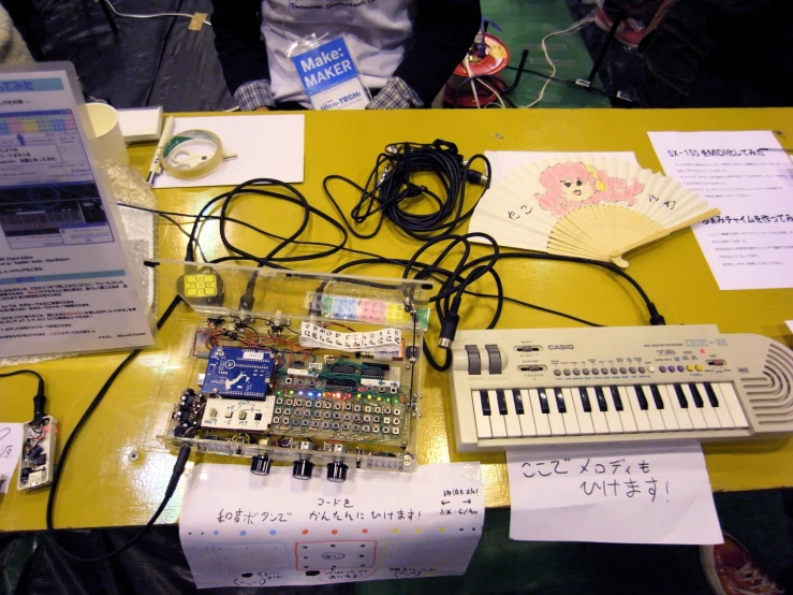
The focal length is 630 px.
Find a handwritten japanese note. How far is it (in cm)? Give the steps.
Location: (329, 525)
Edges: (179, 532), (482, 519)
Size in the image = √((482 - 179)² + (532 - 519)²) = 303 px
Real size ≈ 28.2 cm
Depth = focal length × real size / size in the image = 630 × 28.2 / 303 = 58.6 cm
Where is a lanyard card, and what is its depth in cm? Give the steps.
Location: (332, 76)
Edges: (307, 49), (360, 109)
Size in the image = √((360 - 307)² + (109 - 49)²) = 80 px
Real size ≈ 12.4 cm
Depth = focal length × real size / size in the image = 630 × 12.4 / 80 = 97.7 cm
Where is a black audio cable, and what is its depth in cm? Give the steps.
Location: (410, 193)
Edges: (335, 206), (489, 172)
Size in the image = √((489 - 335)² + (206 - 172)²) = 158 px
Real size ≈ 19.5 cm
Depth = focal length × real size / size in the image = 630 × 19.5 / 158 = 77.8 cm
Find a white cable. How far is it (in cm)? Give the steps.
Location: (548, 57)
Edges: (527, 106), (592, 12)
Size in the image = √((592 - 527)² + (106 - 12)²) = 114 px
Real size ≈ 30.6 cm
Depth = focal length × real size / size in the image = 630 × 30.6 / 114 = 169.1 cm
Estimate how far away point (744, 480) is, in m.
0.614
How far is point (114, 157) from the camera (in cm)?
77.1
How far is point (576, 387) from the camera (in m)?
0.624
